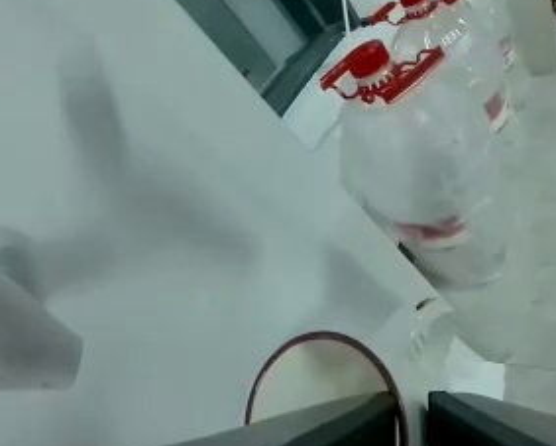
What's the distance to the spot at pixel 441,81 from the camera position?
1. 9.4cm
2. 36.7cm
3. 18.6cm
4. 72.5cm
2. 36.7cm
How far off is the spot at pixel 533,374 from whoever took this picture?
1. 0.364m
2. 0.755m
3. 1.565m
1. 0.364m
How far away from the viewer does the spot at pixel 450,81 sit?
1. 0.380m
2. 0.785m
1. 0.380m
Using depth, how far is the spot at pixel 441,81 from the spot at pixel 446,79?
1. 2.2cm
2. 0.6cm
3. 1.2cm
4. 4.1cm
1. 2.2cm
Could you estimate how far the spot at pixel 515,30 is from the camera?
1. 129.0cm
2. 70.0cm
2. 70.0cm
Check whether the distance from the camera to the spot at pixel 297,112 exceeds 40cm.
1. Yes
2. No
1. Yes
